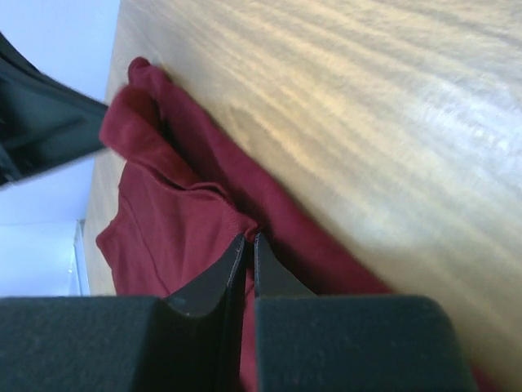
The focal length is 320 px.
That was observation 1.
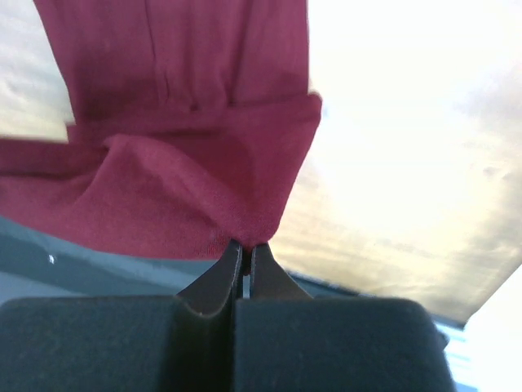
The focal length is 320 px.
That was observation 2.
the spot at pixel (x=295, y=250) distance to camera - 378 mm
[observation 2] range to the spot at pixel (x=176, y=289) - 406 mm
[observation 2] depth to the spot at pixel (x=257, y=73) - 285 mm
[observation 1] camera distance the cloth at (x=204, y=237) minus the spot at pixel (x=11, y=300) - 158 mm
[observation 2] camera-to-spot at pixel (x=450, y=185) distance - 333 mm
